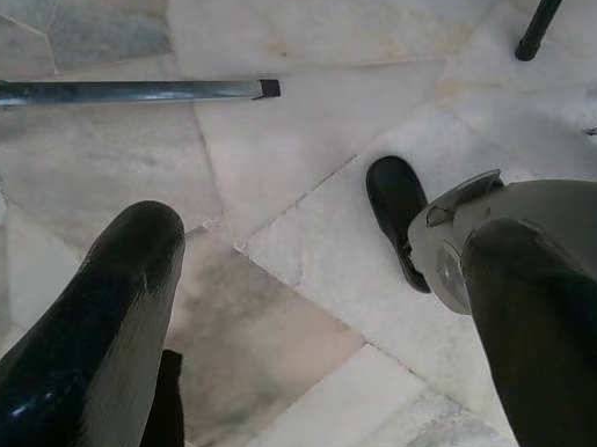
How far back from the lens is point x=461, y=6?
Options: 0.545 meters | 0.369 meters
0.545 meters
So how far away from us is point x=452, y=110 in this picture?
Options: 0.233 meters | 0.150 meters | 0.363 meters | 0.565 meters
0.565 meters
How much distance separates the camera from point x=260, y=346?
Options: 0.359 meters | 0.620 meters
0.620 meters
Give me the depth of point x=588, y=146.
Options: 1.213 meters | 0.559 meters
0.559 meters
Please tell me the depth of point x=362, y=388 as seen from the camera.
Options: 0.301 meters | 1.298 meters | 0.625 meters | 0.145 meters
0.625 meters
what is distance of point x=117, y=33 to the camera
Options: 0.932 meters | 0.555 meters
0.555 meters
Distance, point x=588, y=146 to point x=260, y=346?
Options: 2.048 meters | 1.258 meters | 0.475 meters | 0.773 meters
0.475 meters
What's the range from the camera to point x=216, y=161?
Options: 0.843 meters | 0.584 meters | 0.404 meters | 1.217 meters
0.584 meters
